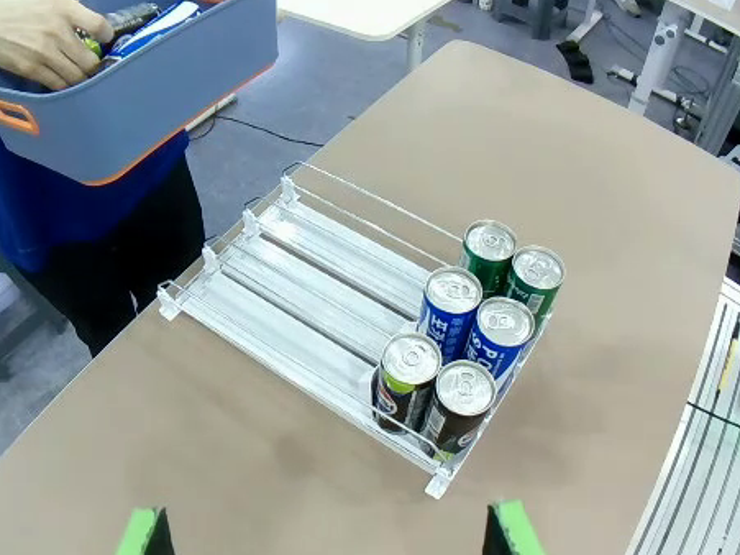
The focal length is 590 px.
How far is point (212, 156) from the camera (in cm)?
217.6
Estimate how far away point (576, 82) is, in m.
2.394
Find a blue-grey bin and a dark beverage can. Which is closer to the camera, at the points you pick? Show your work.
Blue-grey bin: pixel (92, 130), depth ≈ 42.4 cm
Dark beverage can: pixel (411, 362), depth ≈ 49.5 cm
Compare the depths: 42.4 < 49.5
Closer: blue-grey bin
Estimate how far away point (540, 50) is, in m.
2.538
